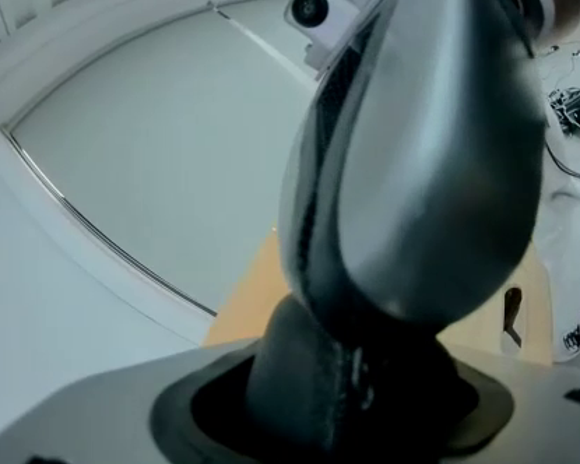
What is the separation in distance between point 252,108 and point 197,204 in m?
0.731

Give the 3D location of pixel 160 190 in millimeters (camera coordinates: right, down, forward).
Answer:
(-606, -187, 929)

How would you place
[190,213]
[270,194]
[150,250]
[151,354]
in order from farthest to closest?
[270,194]
[190,213]
[150,250]
[151,354]

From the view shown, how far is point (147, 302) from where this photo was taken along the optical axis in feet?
2.180

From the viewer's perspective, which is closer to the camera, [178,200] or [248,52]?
[178,200]

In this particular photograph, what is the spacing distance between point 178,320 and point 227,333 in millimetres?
176

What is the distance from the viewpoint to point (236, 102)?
121.7 cm

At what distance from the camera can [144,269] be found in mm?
828

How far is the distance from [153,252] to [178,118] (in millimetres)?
719

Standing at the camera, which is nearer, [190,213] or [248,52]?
[190,213]

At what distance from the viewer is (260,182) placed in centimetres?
115.2

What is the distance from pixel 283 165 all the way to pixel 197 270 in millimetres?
742

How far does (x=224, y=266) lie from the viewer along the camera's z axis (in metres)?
0.964

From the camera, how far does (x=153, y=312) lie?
66.4 cm

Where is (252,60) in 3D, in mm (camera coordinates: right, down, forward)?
(-337, -1281, 1358)

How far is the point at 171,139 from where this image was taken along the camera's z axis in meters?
1.005

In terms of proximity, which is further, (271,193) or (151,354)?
(271,193)

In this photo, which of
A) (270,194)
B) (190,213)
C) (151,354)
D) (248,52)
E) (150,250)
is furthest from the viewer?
(248,52)

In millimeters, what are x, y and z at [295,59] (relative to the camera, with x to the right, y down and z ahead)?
(-14, -1510, 1559)

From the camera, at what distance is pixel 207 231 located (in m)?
0.973

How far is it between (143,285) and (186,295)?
0.729ft

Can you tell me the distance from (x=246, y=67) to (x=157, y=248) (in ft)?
4.406

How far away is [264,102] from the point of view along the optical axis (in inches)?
51.37
